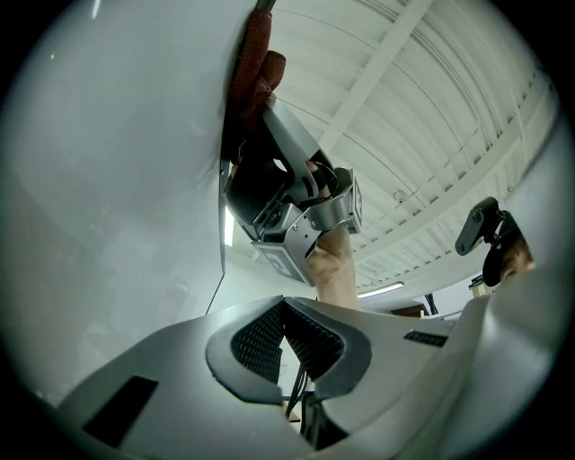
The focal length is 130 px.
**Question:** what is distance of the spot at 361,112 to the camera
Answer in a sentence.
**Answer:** That's 785 mm.

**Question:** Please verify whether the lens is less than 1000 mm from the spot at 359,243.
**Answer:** No

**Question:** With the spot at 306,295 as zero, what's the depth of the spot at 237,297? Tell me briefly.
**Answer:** -552 mm, approximately.

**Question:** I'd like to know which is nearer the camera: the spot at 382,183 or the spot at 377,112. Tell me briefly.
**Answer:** Closer: the spot at 377,112

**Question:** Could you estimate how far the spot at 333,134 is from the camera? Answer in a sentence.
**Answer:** It's 890 mm away.

